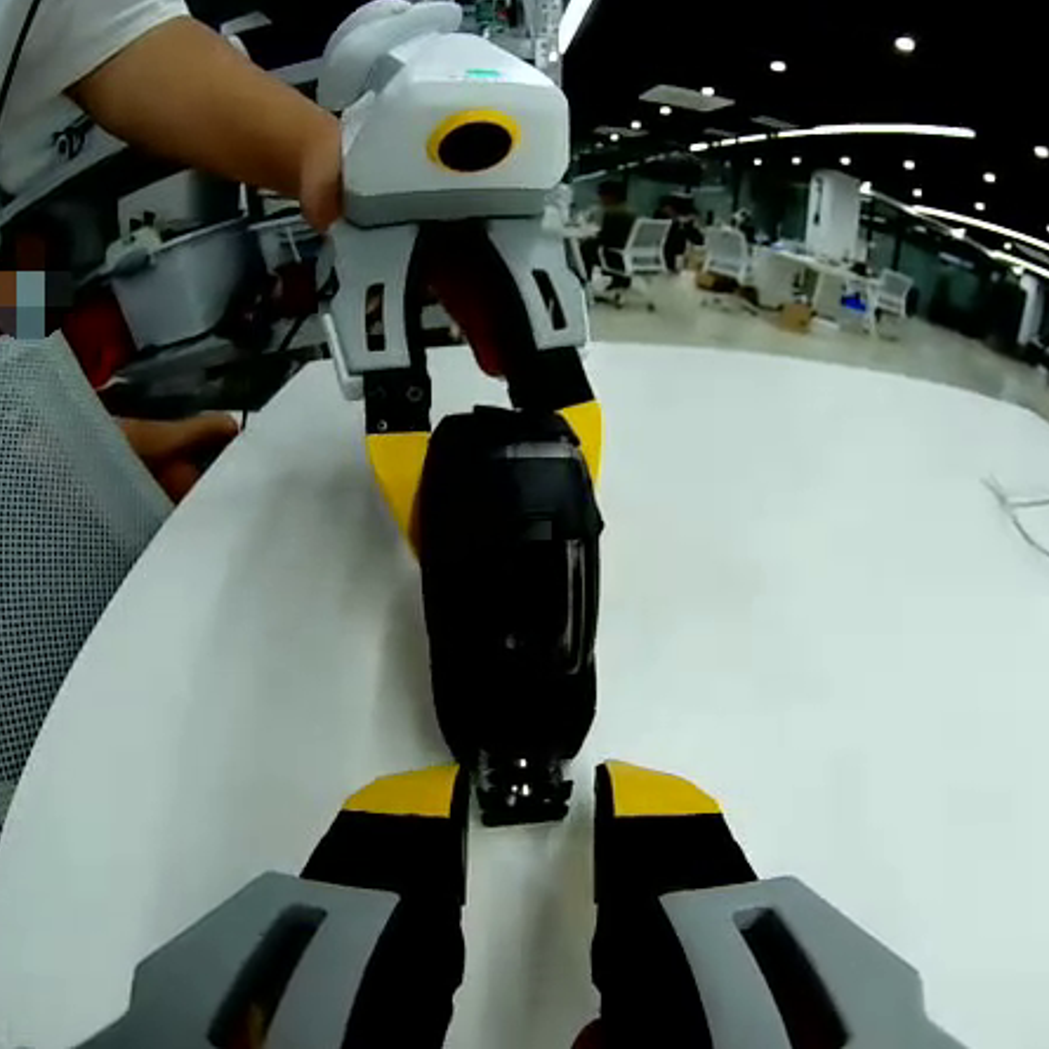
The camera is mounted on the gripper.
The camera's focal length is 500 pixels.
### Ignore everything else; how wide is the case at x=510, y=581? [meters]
0.042

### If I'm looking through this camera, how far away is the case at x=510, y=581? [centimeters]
11.4

